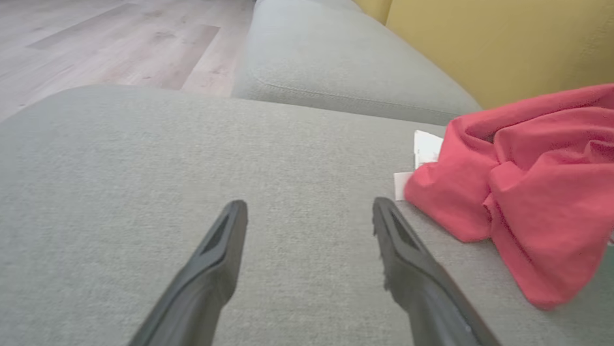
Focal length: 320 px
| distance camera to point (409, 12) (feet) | 4 |
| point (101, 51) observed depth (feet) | 5 |
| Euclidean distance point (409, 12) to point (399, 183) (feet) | 4 |
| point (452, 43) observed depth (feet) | 3 |
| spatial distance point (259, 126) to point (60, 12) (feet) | 8 |
